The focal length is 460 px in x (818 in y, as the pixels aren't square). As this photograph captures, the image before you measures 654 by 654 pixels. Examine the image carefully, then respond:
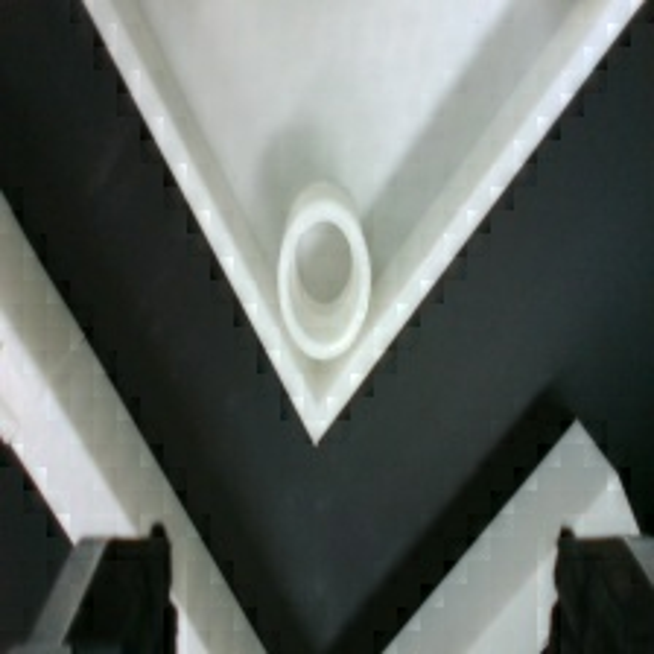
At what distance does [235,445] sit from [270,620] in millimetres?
52

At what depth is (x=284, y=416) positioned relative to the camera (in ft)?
0.65

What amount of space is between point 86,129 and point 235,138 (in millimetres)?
57

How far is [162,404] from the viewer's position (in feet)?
0.65

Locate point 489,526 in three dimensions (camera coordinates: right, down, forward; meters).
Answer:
(0.069, 0.051, 0.204)

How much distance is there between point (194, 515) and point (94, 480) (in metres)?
0.05

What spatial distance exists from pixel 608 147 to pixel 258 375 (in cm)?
15.1

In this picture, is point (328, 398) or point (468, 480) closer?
point (328, 398)

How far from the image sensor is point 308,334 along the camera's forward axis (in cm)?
16.6

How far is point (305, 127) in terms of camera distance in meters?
0.18

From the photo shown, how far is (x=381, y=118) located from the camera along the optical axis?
0.587 ft

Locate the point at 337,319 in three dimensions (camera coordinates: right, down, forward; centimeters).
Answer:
(0.2, 0.0, 17.4)

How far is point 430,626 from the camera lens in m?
0.20

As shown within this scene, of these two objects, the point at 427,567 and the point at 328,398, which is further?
the point at 427,567

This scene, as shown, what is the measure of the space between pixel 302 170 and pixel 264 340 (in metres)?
0.04

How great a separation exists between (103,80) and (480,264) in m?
0.15

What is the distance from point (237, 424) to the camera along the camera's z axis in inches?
7.84

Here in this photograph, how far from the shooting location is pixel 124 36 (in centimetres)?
15.2

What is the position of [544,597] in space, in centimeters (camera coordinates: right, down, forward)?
(8.4, 6.1, 18.3)

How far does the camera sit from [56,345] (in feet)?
0.58

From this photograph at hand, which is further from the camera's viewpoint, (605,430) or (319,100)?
(605,430)
